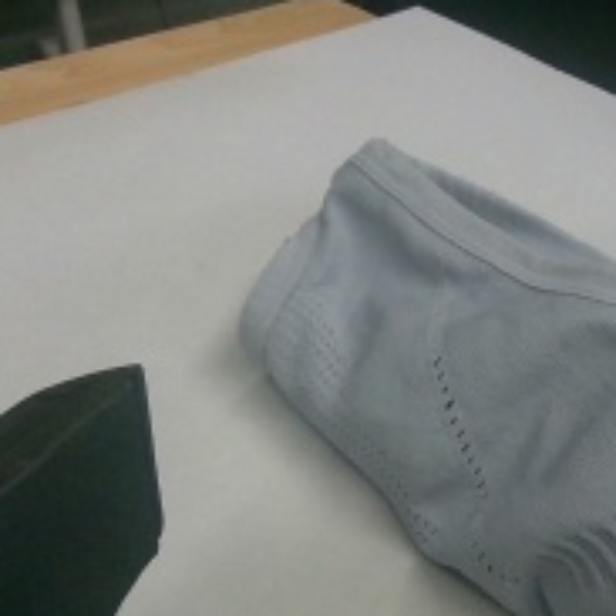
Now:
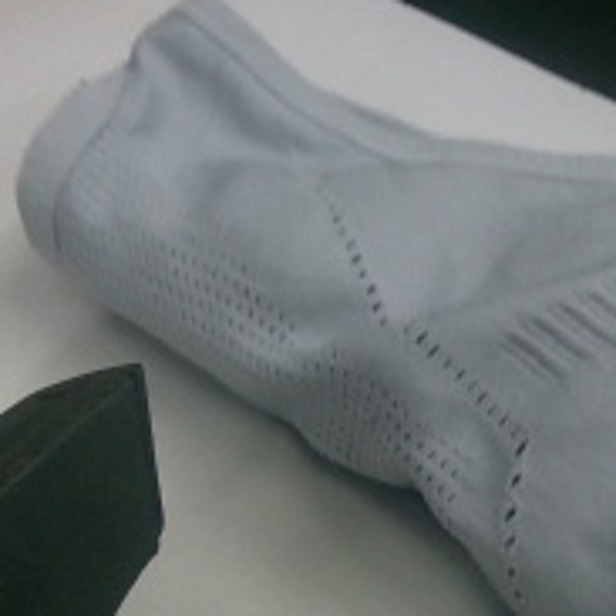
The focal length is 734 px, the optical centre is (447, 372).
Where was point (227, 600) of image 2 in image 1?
[445, 596]
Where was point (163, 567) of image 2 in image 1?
[393, 564]
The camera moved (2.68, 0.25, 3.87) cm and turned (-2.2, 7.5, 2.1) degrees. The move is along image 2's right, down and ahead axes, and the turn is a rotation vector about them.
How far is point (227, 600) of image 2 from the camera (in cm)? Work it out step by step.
Same point in image 1: (445, 596)
Lens distortion: small
Corrected for the turn = (445, 596) rotated by (2.2, -7.5, -2.1) degrees = (357, 569)
Disparity in x = 357 - 227 = 130 px
Pixels from centre = 357 - 447 = -90 px
Depth = (focal length × move right - pixels from centre × move ahead) / disparity = (734 × 2.68 - (-90) × 3.87) / 130 = (1967.12 - (-348.3)) / 130 = 2315.42 / 130 = 17.8 cm
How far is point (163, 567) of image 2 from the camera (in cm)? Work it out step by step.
Same point in image 1: (393, 564)
Lens distortion: small
Corrected for the turn = (393, 564) rotated by (2.2, -7.5, -2.1) degrees = (303, 541)
Disparity in x = 303 - 163 = 140 px
Pixels from centre = 303 - 447 = -144 px
Depth = (focal length × move right - pixels from centre × move ahead) / disparity = (734 × 2.68 - (-144) × 3.87) / 140 = (1967.12 - (-557.28)) / 140 = 2524.4 / 140 = 18.0 cm
